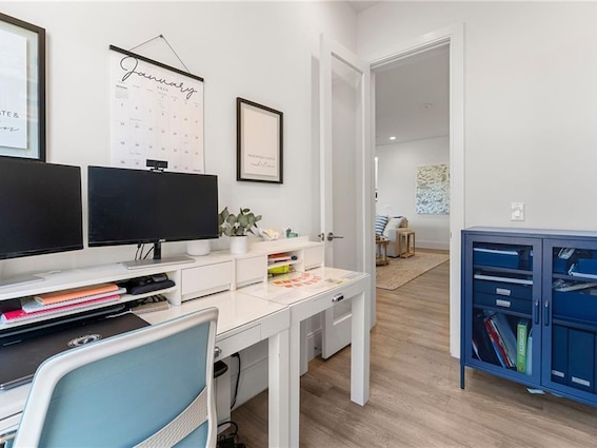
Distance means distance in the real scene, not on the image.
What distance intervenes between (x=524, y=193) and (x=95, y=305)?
2.47 metres

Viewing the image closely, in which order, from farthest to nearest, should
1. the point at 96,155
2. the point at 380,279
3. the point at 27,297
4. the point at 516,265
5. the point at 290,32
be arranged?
the point at 380,279, the point at 290,32, the point at 516,265, the point at 96,155, the point at 27,297

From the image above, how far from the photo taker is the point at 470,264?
1969 millimetres

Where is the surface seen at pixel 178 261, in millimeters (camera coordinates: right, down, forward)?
(-515, 163, 1311)

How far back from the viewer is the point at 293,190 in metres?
2.20

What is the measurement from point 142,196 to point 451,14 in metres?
2.53

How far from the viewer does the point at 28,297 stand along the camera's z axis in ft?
3.31

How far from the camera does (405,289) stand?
13.5ft

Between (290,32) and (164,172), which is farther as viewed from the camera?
(290,32)

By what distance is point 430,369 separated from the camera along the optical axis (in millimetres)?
2210

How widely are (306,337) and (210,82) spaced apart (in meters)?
1.80

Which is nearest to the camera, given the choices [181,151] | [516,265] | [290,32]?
[181,151]

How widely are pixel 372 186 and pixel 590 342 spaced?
1691 mm

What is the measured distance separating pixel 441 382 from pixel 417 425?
1.66 feet

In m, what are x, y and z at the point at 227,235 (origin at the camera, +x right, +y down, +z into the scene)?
(-0.38, 0.06, 1.64)

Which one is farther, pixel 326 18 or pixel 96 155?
pixel 326 18

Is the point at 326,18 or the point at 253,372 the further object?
the point at 326,18

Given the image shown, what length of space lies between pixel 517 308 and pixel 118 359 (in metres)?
2.09

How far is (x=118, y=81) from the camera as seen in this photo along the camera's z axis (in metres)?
1.33

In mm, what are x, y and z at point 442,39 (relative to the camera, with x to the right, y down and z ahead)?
(1091, -1394, 2325)

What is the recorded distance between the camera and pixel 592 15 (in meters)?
1.82

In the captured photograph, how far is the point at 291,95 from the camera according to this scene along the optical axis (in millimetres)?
2174

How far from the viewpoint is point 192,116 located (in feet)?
5.19
